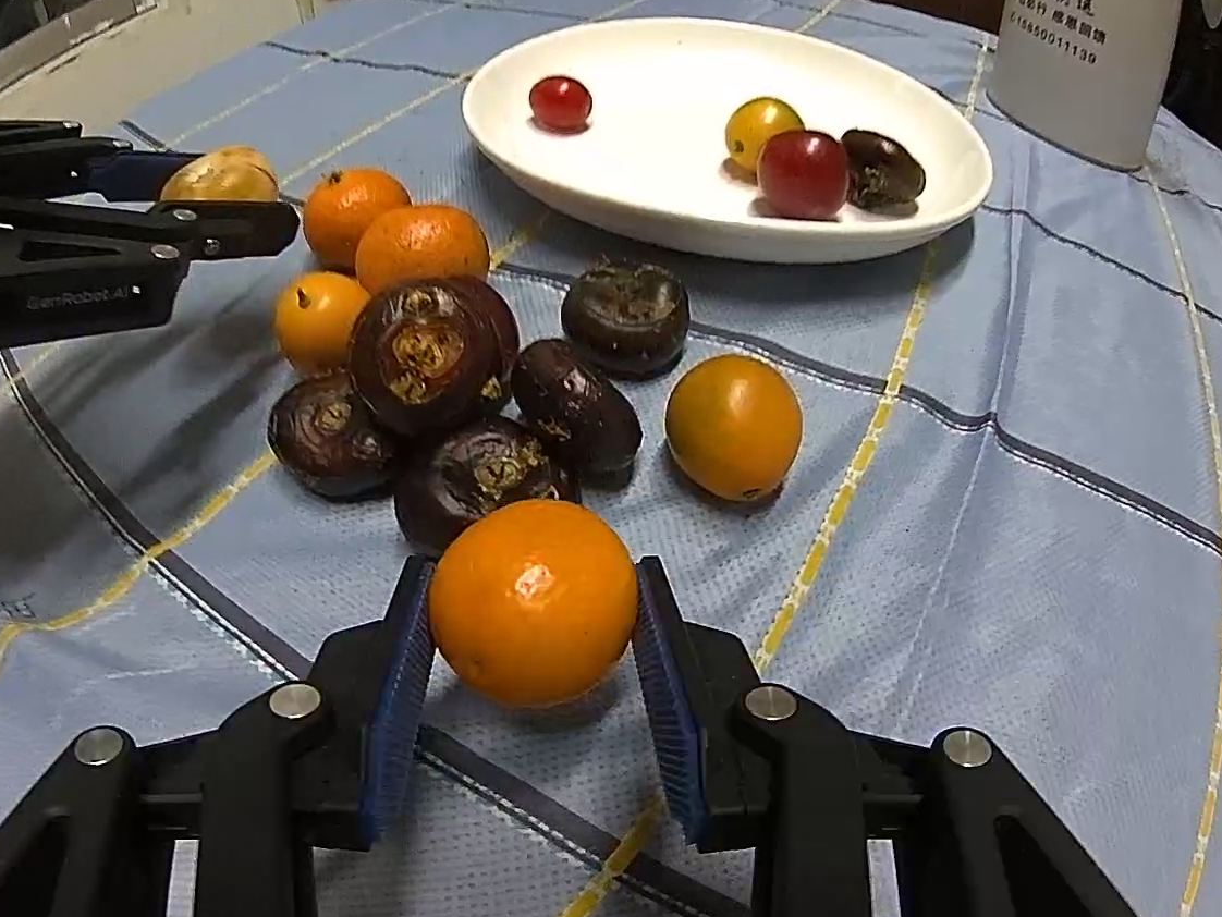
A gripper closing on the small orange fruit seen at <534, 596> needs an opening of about 3.4 centimetres.
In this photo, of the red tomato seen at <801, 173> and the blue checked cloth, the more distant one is the red tomato.
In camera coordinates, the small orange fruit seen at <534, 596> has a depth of 10.0 centimetres.
